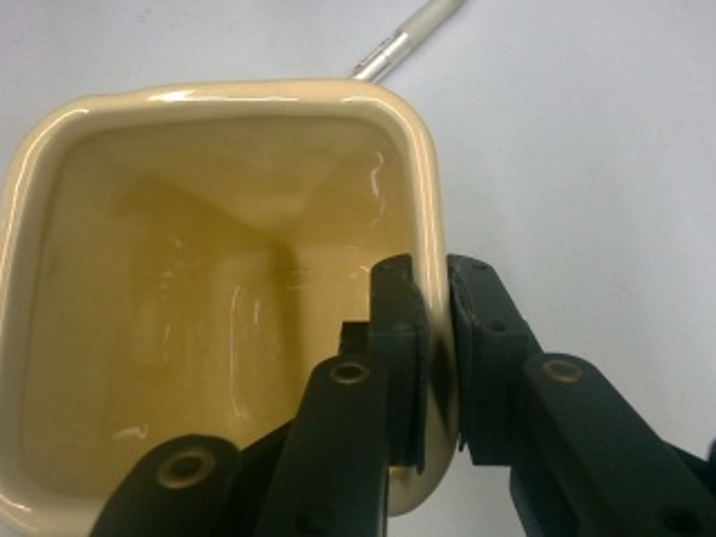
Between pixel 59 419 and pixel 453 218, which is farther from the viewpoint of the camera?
pixel 453 218

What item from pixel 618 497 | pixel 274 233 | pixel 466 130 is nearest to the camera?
pixel 618 497

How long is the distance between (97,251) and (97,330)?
1.8 cm

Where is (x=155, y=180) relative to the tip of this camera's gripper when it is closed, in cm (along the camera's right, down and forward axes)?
(-6.6, -2.9, 1.3)

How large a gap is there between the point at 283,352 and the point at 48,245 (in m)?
0.099

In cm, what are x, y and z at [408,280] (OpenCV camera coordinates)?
(1.0, 0.2, 9.2)

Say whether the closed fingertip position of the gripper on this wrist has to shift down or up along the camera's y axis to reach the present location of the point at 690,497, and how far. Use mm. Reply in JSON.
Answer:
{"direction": "down", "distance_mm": 16}

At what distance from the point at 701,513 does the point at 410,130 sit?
74 mm

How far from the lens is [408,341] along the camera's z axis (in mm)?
75

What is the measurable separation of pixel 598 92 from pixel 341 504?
0.773ft

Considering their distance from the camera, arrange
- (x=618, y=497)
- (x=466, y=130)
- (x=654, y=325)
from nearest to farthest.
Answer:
(x=618, y=497) → (x=654, y=325) → (x=466, y=130)

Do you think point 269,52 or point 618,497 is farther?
point 269,52

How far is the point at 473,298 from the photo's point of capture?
0.275 feet

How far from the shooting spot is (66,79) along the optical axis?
24.0 cm

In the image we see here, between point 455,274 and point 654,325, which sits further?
point 654,325

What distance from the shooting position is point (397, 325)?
77 millimetres

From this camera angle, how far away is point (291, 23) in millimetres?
241

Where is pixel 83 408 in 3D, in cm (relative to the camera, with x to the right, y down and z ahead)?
(-5.8, 3.0, 10.6)

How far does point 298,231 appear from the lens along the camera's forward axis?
0.178 m

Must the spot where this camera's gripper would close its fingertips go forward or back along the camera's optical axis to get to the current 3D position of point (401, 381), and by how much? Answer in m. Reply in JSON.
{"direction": "back", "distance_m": 0.036}

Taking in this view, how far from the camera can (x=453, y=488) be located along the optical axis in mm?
191

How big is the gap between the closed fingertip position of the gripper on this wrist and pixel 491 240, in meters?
0.110

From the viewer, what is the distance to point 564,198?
0.213 metres

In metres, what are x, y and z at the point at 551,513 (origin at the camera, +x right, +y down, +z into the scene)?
(0.025, 0.031, 0.060)

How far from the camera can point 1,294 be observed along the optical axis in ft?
0.302

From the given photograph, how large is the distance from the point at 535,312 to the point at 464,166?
0.072 metres

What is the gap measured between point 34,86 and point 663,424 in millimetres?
320
